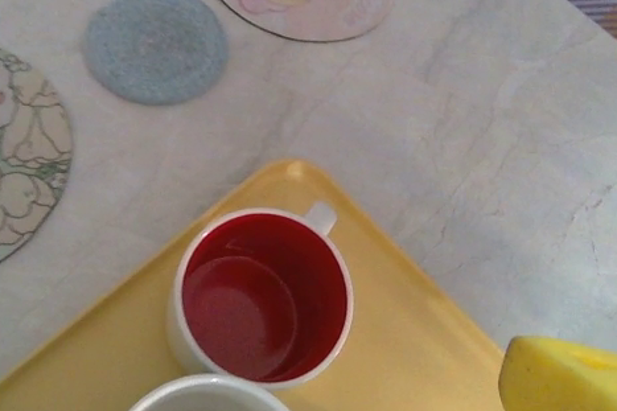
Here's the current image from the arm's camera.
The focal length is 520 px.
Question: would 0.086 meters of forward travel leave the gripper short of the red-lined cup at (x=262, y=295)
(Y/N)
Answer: Y

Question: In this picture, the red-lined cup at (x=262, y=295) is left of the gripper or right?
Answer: Hmm, right.

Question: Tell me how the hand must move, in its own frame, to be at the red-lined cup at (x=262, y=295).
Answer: Go 0.015 meters right, 0.133 meters down and 0.181 meters forward.

